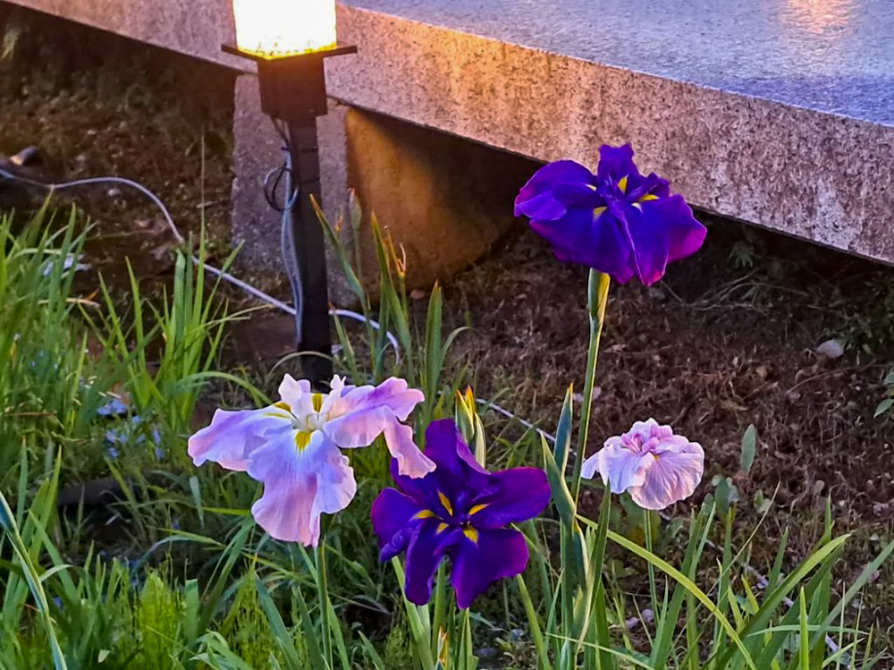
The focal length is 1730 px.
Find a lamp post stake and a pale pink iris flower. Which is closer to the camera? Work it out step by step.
Lamp post stake: pixel (307, 235), depth: about 243.9 cm
Pale pink iris flower: pixel (310, 448), depth: about 109.7 cm
Depths: 109.7 < 243.9
Answer: pale pink iris flower
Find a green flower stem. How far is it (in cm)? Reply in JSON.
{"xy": [593, 357], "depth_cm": 118.5}
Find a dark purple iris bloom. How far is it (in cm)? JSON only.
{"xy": [610, 216], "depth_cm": 113.4}
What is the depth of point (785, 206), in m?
2.22
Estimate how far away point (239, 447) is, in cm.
112.2
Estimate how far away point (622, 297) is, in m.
3.04
